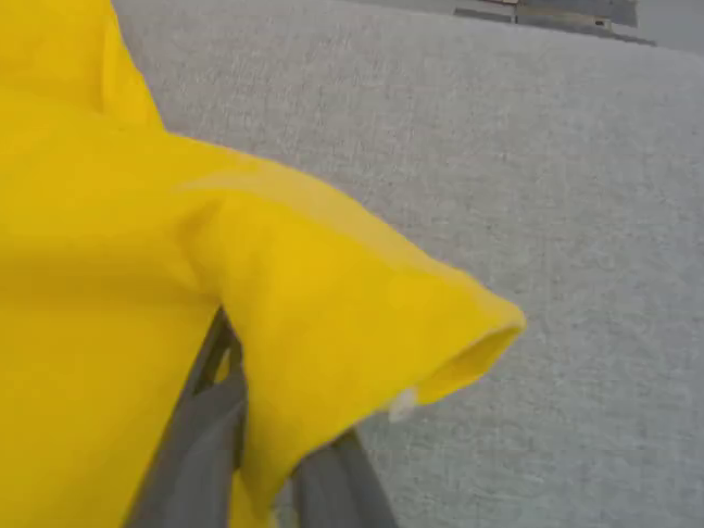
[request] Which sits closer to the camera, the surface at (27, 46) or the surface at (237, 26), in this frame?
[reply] the surface at (27, 46)
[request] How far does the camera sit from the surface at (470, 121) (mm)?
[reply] 207 mm
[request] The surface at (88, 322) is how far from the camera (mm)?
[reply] 141 mm
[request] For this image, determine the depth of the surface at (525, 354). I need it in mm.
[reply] 166 mm
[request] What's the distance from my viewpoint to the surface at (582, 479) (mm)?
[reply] 153 mm
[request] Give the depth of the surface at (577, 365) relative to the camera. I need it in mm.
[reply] 168 mm
